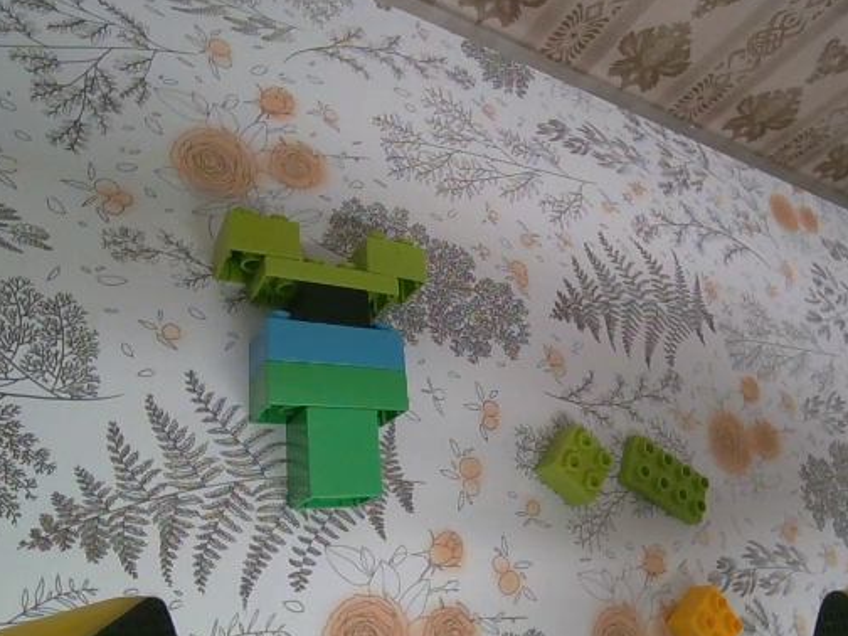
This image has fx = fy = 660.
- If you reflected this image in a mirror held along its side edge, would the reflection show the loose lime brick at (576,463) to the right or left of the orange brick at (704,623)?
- right
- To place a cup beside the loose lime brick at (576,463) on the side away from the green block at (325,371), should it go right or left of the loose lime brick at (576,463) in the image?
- right
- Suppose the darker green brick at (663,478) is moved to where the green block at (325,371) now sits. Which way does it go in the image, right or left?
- left
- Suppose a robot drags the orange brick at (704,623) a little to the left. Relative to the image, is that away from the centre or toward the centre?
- toward the centre
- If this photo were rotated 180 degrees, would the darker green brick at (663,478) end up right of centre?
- no
